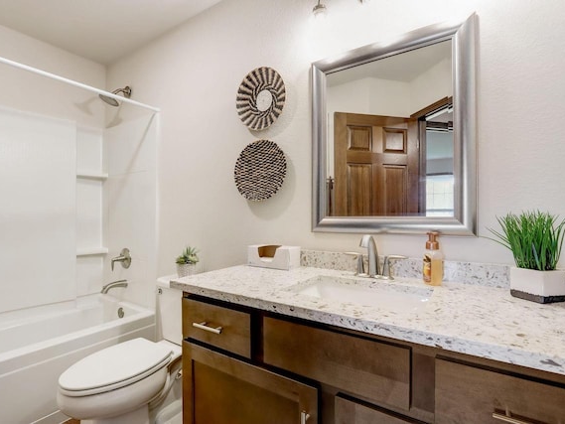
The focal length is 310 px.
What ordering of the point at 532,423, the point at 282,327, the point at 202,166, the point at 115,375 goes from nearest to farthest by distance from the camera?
the point at 532,423
the point at 282,327
the point at 115,375
the point at 202,166

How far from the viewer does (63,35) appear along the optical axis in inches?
84.2

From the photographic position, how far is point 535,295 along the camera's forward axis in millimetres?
867

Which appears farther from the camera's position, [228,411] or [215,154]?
[215,154]

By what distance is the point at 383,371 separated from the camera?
724 mm

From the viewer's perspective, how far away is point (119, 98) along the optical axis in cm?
192

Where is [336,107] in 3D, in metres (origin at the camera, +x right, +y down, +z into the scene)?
(0.24, -0.48, 1.41)

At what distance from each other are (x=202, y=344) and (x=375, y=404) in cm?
61

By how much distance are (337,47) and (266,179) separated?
2.27 feet

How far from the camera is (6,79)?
2.07 meters

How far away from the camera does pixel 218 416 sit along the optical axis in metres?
1.03

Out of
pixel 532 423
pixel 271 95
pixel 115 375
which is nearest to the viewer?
pixel 532 423

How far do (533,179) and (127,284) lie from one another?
2465 mm

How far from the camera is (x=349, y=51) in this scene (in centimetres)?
136

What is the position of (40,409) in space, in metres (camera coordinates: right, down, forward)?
(-1.24, 1.01, 1.54)

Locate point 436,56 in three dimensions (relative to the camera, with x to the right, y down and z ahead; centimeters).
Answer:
(59, -60, 119)

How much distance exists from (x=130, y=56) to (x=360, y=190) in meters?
2.19

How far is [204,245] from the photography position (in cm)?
190

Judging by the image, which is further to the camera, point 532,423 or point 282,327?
point 282,327

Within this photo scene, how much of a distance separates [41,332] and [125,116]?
1.67m

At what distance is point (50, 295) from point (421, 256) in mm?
2447

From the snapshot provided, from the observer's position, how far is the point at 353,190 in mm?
1368

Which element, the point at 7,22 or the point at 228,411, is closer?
the point at 228,411
